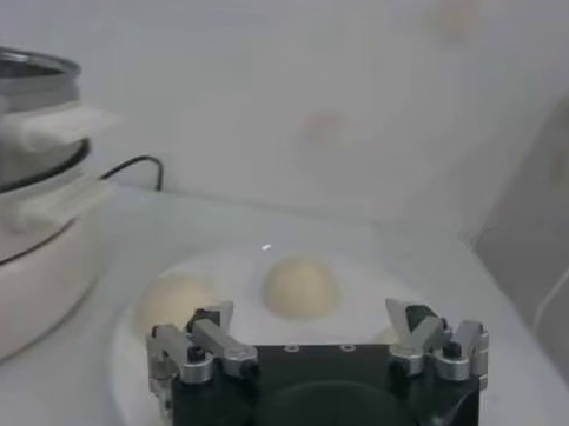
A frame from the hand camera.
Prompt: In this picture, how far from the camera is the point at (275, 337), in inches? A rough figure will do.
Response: Roughly 15 in.

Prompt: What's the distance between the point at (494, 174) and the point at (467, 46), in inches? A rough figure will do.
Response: Roughly 8 in.

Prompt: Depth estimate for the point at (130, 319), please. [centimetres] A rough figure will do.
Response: Roughly 36 cm.

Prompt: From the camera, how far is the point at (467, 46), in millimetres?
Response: Roughly 540 mm.

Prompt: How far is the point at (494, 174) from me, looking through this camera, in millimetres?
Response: Roughly 602 mm.

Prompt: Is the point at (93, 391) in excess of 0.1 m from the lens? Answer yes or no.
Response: Yes.

